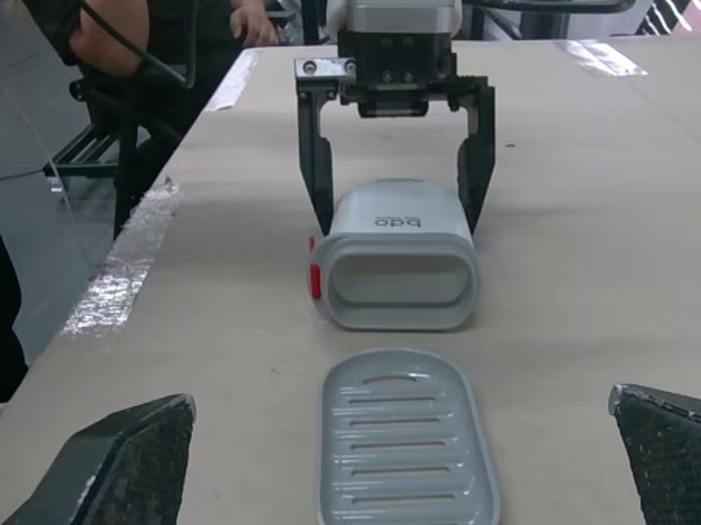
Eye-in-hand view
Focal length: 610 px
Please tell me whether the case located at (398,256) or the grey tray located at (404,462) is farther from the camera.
case

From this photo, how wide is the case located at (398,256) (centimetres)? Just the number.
6.6

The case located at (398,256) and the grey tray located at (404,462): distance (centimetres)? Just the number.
8.7

